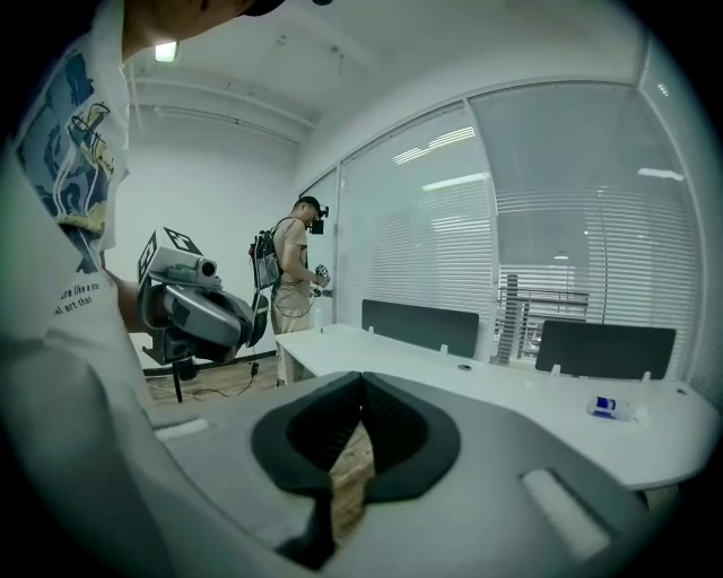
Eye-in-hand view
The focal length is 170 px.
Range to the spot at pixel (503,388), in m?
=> 0.480 m
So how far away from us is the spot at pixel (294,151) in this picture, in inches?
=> 89.6 in
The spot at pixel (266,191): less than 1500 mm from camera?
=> no
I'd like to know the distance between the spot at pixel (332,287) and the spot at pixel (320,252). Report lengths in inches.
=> 18.7 in
